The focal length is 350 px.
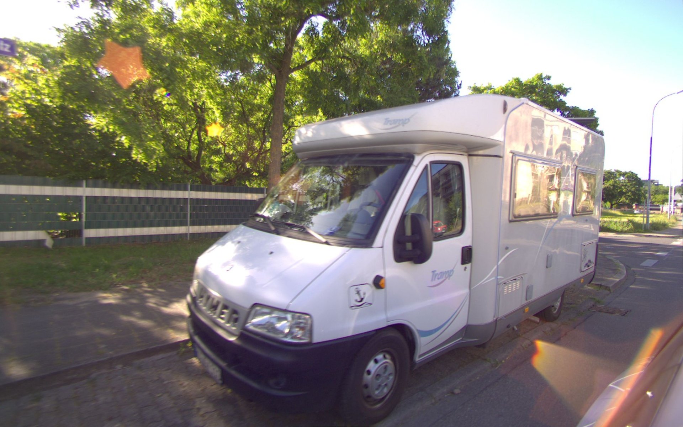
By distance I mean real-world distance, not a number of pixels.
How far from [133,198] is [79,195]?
1181mm

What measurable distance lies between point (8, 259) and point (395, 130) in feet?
22.9

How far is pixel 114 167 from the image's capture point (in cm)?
957

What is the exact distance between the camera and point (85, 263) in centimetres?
584

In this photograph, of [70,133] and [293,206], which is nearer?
[293,206]

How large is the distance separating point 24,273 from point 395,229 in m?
5.67

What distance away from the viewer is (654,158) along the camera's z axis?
74.9ft

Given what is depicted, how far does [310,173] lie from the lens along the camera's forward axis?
388 centimetres

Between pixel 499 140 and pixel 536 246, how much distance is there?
134 cm

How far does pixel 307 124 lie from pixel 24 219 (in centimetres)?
800

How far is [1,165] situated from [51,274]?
6.43m

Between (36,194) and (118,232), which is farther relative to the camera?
(118,232)

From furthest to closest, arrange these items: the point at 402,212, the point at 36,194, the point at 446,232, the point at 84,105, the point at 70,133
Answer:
the point at 70,133
the point at 36,194
the point at 84,105
the point at 446,232
the point at 402,212

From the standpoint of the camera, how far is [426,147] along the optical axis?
2832 millimetres

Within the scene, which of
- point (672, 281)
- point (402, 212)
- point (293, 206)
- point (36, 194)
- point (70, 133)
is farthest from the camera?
point (70, 133)

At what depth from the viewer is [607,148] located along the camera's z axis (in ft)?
18.1

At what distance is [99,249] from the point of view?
7.78 meters

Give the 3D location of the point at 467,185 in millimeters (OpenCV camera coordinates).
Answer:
(1157, -202, 3131)

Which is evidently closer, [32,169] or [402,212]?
[402,212]

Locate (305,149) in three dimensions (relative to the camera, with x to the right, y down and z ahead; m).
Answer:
(-0.34, -0.62, 3.83)

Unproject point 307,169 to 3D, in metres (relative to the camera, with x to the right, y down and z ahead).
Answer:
(-0.33, -0.43, 3.97)

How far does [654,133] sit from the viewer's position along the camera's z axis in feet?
74.8

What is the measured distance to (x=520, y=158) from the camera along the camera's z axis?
3435 mm
